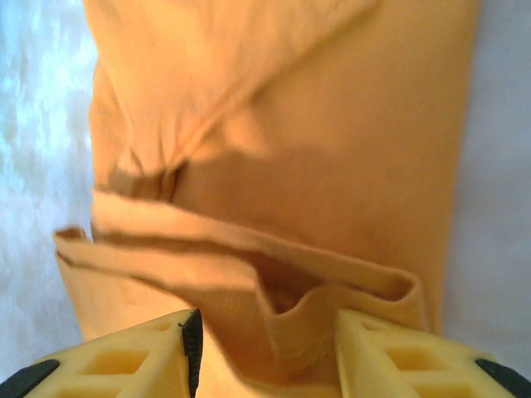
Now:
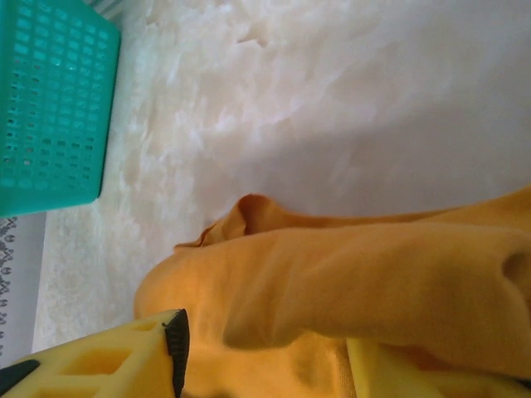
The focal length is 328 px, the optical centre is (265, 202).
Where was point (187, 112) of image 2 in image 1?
[53, 52]
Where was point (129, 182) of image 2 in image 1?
[9, 140]
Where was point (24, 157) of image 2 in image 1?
out of view
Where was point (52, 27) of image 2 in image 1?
out of view
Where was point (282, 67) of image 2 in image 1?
out of view
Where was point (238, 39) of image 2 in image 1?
out of view
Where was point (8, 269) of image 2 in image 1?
out of view
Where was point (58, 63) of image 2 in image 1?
out of view
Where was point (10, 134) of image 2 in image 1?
out of view
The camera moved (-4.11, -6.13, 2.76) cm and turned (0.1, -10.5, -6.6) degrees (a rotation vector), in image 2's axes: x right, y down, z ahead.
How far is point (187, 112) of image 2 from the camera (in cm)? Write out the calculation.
Same point in image 1: (53, 52)
Lens distortion: small
Corrected for the turn = (53, 52) rotated by (-0.1, 10.5, 6.6) degrees = (146, 48)
Disparity in y = 48 - 112 = -64 px
Pixels from centre = 48 - 202 = -154 px
Depth = (focal length * move down - pixels from centre * move ahead) / disparity = (328 * (-6.13) - (-154) * 2.76) / (-64) = (-2010.64 - (-425.04)) / (-64) = -1585.6 / (-64) = 24.8 cm
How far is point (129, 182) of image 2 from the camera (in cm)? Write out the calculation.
Same point in image 1: (9, 140)
Lens distortion: small
Corrected for the turn = (9, 140) rotated by (-0.1, 10.5, 6.6) degrees = (102, 125)
Disparity in y = 125 - 182 = -57 px
Pixels from centre = 125 - 202 = -77 px
Depth = (focal length * move down - pixels from centre * move ahead) / disparity = (328 * (-6.13) - (-77) * 2.76) / (-57) = (-2010.64 - (-212.52)) / (-57) = -1798.12 / (-57) = 31.5 cm
